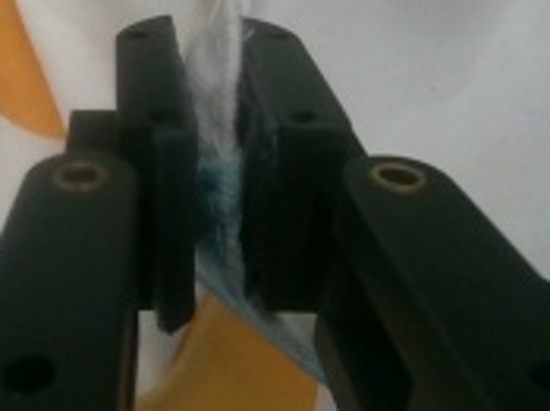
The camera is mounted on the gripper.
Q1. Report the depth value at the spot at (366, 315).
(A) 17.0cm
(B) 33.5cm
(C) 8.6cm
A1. (C) 8.6cm

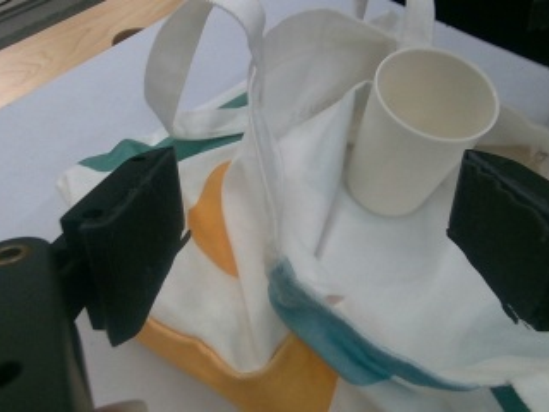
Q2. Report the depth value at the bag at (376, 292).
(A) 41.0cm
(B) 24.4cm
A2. (B) 24.4cm

